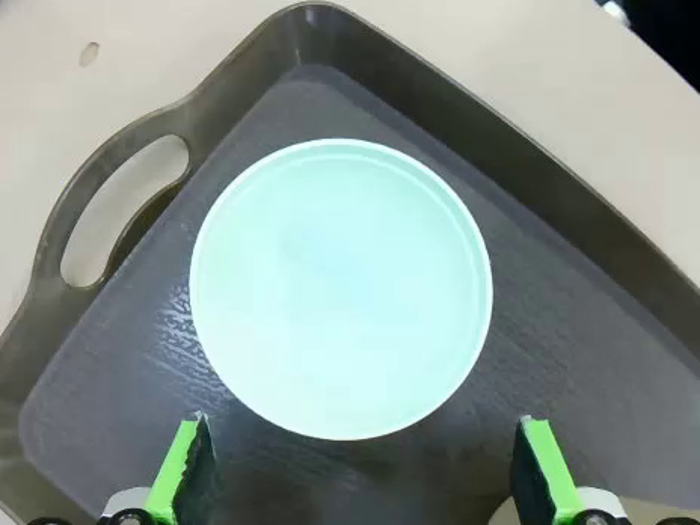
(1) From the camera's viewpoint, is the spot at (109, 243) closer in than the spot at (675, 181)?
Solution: yep
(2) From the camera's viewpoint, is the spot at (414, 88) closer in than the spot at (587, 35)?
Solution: yep
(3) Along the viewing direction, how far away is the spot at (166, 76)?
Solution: approximately 0.27 metres
